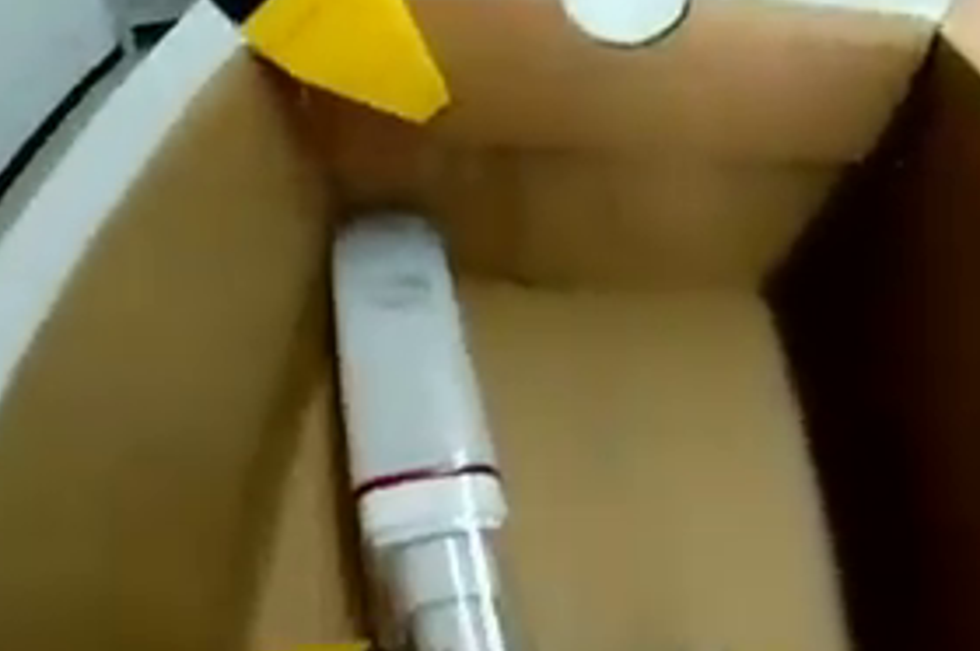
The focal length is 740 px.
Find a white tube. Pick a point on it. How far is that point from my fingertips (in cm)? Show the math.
Where the fingertips would meet: pixel (607, 613), depth: about 12.8 cm
White tube: pixel (425, 463), depth: about 13.3 cm
Ahead = object depth - fingertip depth = 13.3 - 12.8 = 0.5 cm
Right of the fingertips: about -3.3 cm
Down from the fingertips: about -2.7 cm
Total distance = sqrt(ahead^2 + right^2 + down^2) = sqrt(0.5^2 + (-3.3)^2 + (-2.7)^2) = 4.3 cm
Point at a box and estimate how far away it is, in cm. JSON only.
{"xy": [908, 365], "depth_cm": 15.9}
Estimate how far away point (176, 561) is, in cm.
11.2
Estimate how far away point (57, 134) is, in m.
1.699
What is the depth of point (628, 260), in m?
0.199
